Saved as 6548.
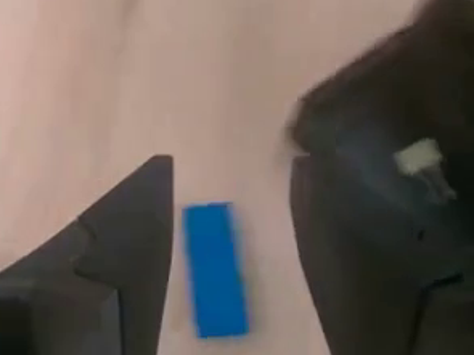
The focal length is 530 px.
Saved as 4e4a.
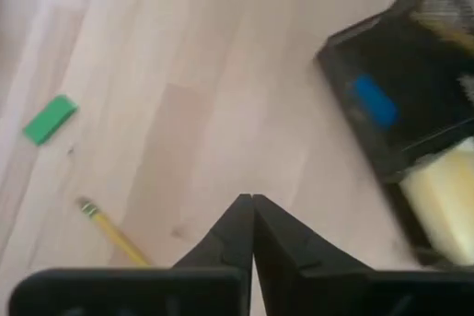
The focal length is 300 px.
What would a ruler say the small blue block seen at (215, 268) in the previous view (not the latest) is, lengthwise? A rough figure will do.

about 49 mm

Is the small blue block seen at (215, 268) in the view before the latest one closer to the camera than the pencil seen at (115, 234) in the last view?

yep

